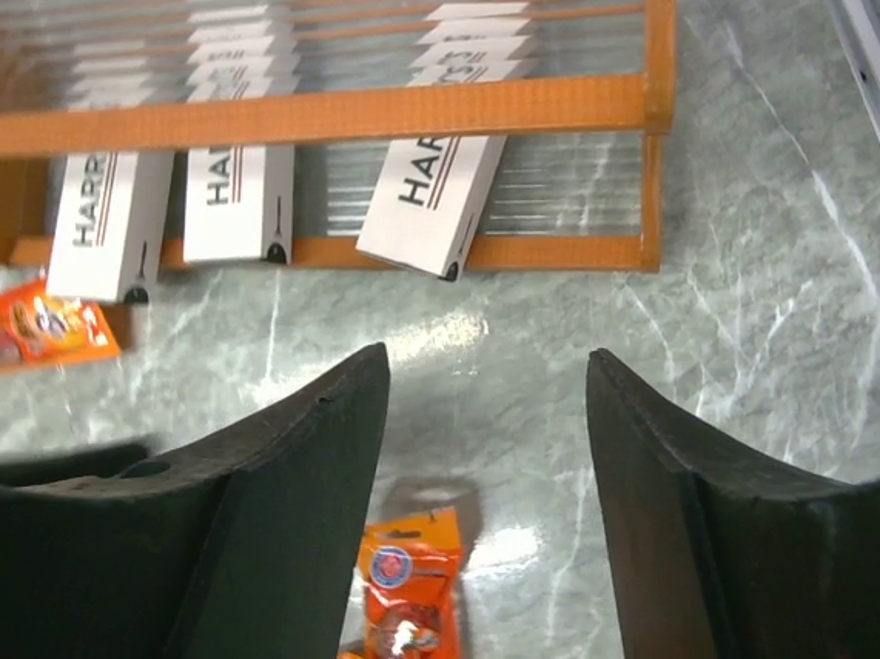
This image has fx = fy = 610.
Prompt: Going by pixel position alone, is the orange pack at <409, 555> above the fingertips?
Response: Nope.

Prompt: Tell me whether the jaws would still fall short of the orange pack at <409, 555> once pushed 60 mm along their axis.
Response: nope

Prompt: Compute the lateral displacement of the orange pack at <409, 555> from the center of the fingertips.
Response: Approximately 0.053 m to the left.

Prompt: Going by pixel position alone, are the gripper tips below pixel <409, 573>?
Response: Nope.

